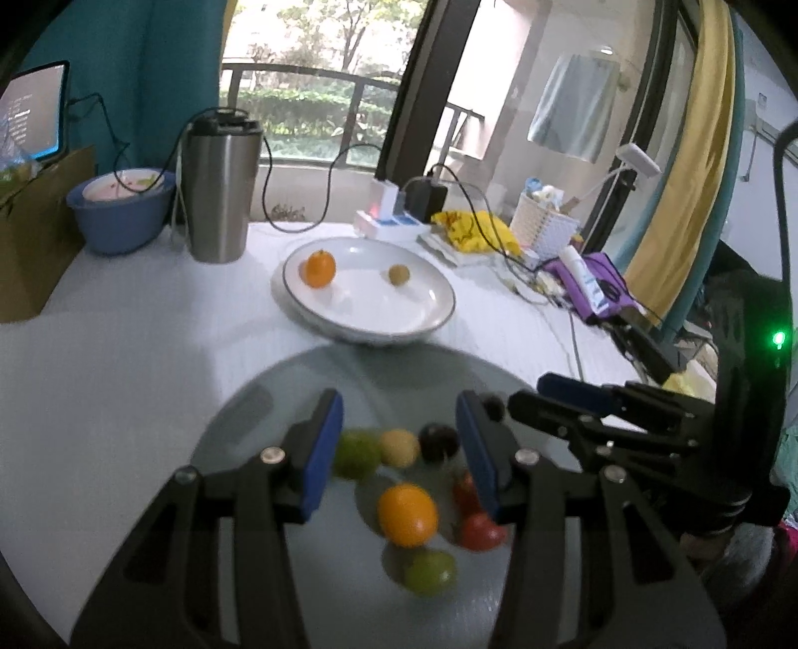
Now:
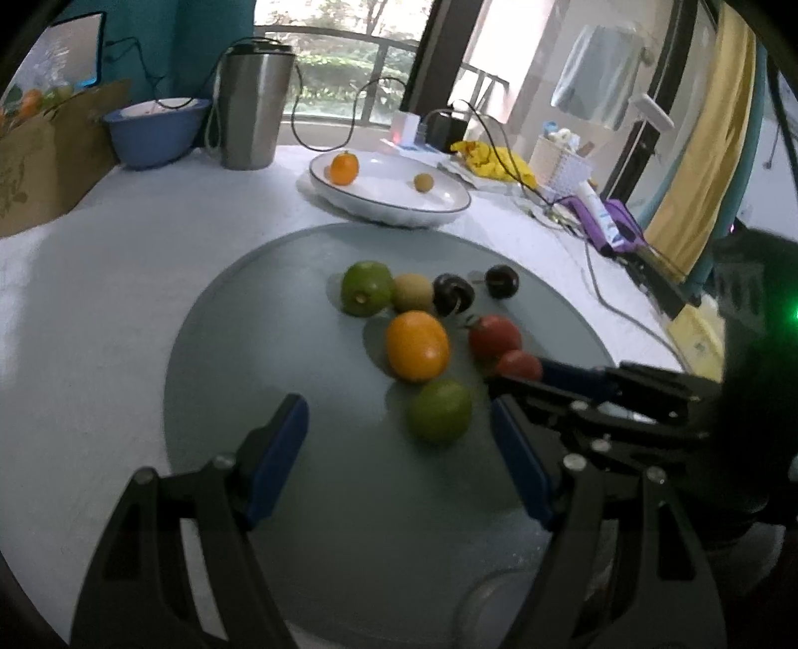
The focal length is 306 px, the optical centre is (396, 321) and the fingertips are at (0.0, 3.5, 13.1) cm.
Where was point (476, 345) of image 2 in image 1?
[460, 496]
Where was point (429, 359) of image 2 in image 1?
[419, 530]
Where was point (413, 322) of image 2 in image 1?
[403, 498]
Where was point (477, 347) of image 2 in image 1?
[461, 498]
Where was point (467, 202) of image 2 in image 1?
[451, 307]
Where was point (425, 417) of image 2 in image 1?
[417, 582]
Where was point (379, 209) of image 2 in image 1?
[359, 336]
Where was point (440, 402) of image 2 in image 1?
[431, 569]
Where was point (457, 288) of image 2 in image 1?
[443, 438]
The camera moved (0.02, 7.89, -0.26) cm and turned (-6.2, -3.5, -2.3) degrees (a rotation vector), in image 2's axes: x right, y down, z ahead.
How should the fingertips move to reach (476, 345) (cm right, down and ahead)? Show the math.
In image 1: (460, 496)
Lens distortion: too large to triangulate
Depth by eye: about 17.0 cm
Right of the camera = (x - centre x) * depth / focal length = (476 - 396) * 17.0 / 306 = 4.4 cm
Down from the camera = (y - centre y) * depth / focal length = (345 - 321) * 17.0 / 306 = 1.3 cm
From the fingertips = (right, down, depth) - fingertips = (4.4, 1.3, 17.0) - (0.0, 3.5, 13.1) = (4.4, -2.2, 3.9) cm
Would closing now pinch that exact spot? no
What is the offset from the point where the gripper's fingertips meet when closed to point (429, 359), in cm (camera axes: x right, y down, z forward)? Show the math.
In image 1: (419, 530)
Lens distortion: too large to triangulate
Depth by eye: about 14.1 cm
Right of the camera = (x - centre x) * depth / focal length = (429 - 396) * 14.1 / 306 = 1.5 cm
Down from the camera = (y - centre y) * depth / focal length = (359 - 321) * 14.1 / 306 = 1.8 cm
From the fingertips = (right, down, depth) - fingertips = (1.5, 1.8, 14.1) - (0.0, 3.5, 13.1) = (1.5, -1.7, 1.0) cm
Would closing now pinch that exact spot? maybe
